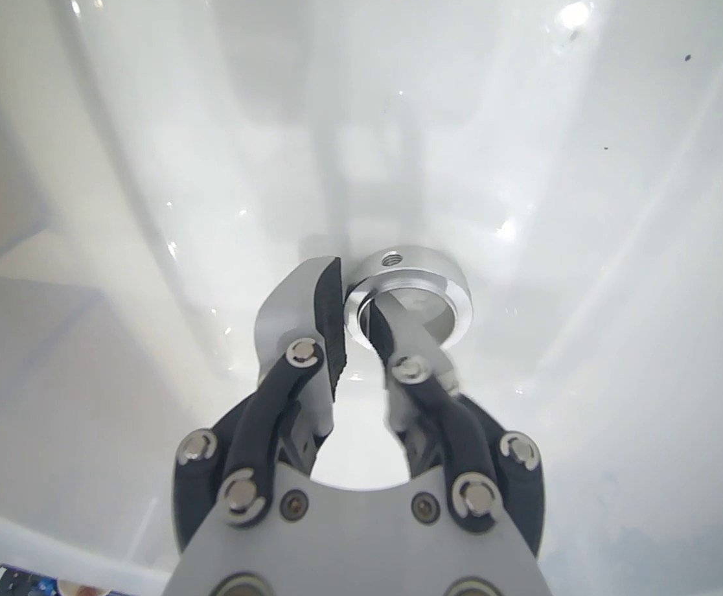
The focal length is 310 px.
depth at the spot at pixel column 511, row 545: 5 centimeters
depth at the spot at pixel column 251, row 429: 7 centimeters
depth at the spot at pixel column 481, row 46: 7 centimeters
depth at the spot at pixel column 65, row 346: 13 centimeters
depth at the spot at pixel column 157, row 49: 8 centimeters
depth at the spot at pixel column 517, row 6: 7 centimeters
